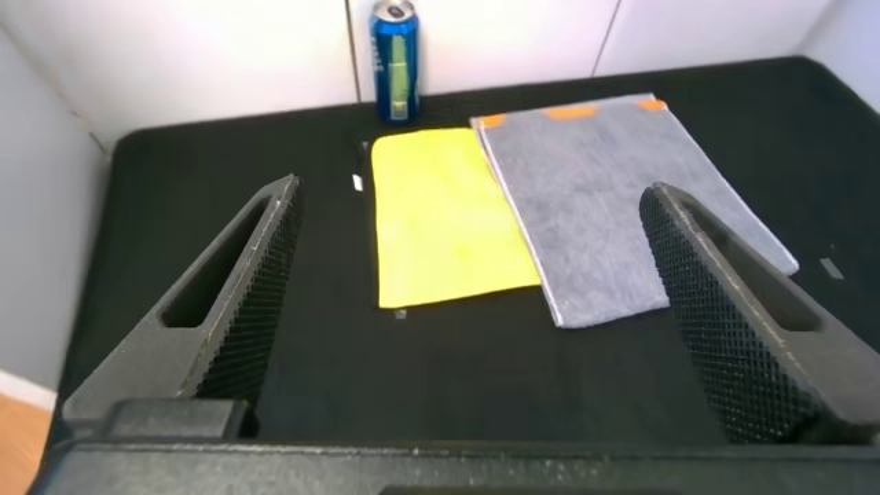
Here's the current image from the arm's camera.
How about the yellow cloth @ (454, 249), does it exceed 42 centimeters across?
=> no
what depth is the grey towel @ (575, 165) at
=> Depth: 63 centimeters.
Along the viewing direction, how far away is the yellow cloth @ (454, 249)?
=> The depth is 56 centimeters.
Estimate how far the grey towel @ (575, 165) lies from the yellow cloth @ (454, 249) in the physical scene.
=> That's roughly 23 centimeters.
